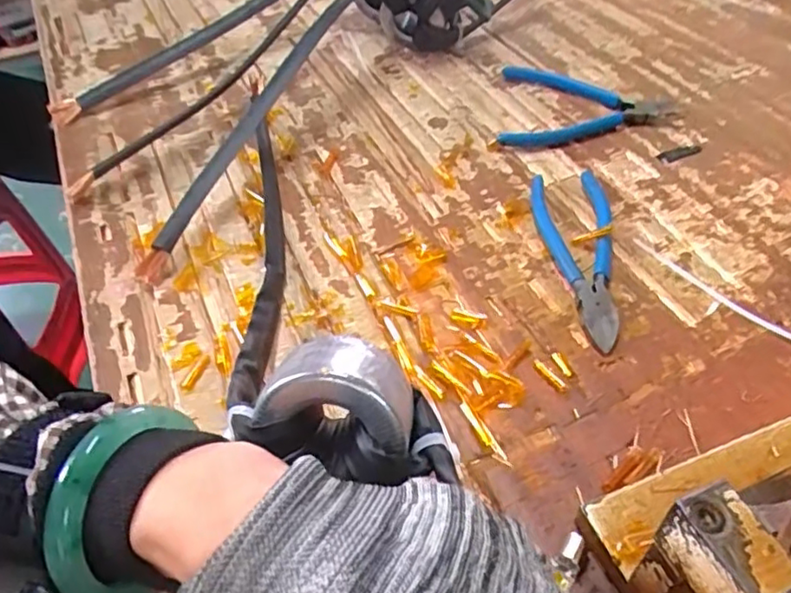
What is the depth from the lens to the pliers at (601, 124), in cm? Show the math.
Opposite edges: (496, 142), (674, 111)
True size across the view ~ 14.6 cm
Size in the image = sqrt((674 - 496)**2 + (142 - 111)**2) = 181 px
Focal length ~ 620 px
Distance = focal length * true size / size in the image = 620 * 14.6 / 181 = 50.0 cm
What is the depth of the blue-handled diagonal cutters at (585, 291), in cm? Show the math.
Opposite edges: (536, 175), (609, 353)
True size across the view ~ 12.3 cm
Size in the image = sqrt((609 - 536)**2 + (353 - 175)**2) = 192 px
Distance = focal length * true size / size in the image = 620 * 12.3 / 192 = 39.7 cm
